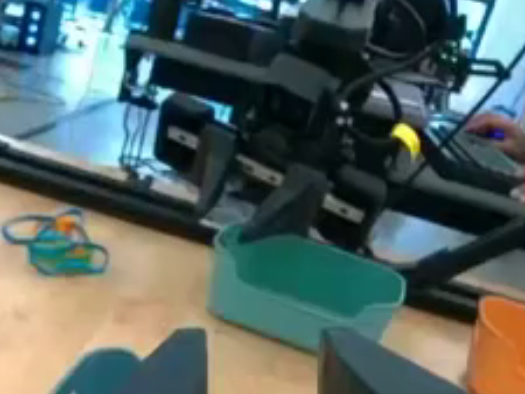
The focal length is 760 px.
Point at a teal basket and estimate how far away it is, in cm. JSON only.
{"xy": [297, 280], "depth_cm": 67.7}
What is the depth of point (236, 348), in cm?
57.2
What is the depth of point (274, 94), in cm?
58.6
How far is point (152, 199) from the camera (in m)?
0.82
